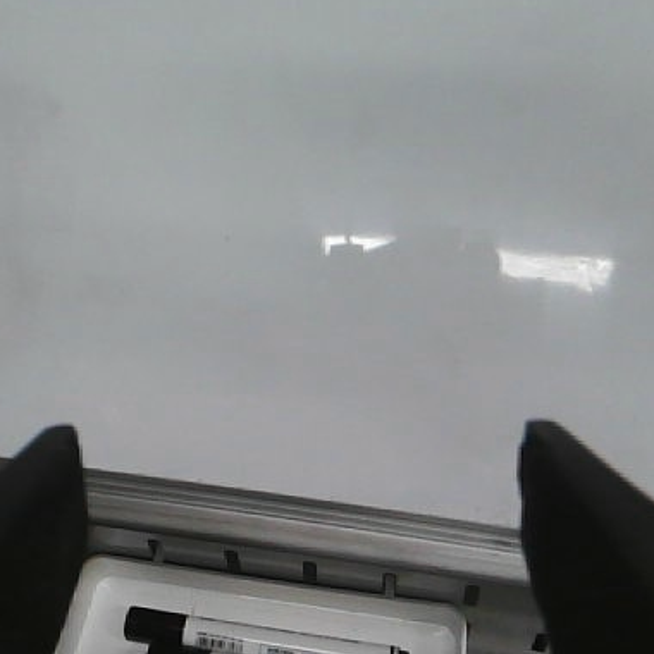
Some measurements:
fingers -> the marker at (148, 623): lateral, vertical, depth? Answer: That's 3.1 inches left, 10.1 inches down and 9.5 inches forward.
